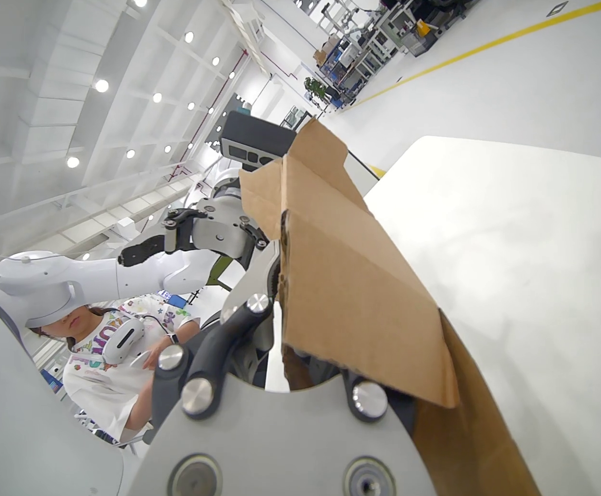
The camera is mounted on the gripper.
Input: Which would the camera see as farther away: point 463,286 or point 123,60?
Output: point 123,60
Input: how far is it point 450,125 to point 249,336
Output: 172 cm
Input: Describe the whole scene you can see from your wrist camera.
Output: Your gripper is at an open brown cardboard box beside a white table, with another robot arm visible behind it. A person in a white patterned T-shirt is at the lower left. The setting is a large, bright indoor space with ceiling lights, and there are shelves and equipment in the background.
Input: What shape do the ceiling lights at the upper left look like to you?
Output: They look round.
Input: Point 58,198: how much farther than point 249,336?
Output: 372 cm
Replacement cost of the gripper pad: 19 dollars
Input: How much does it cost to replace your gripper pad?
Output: 19 dollars
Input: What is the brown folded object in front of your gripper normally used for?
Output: It is a cardboard box, normally used for packing, storing or shipping things.
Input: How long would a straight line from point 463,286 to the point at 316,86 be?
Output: 452 cm
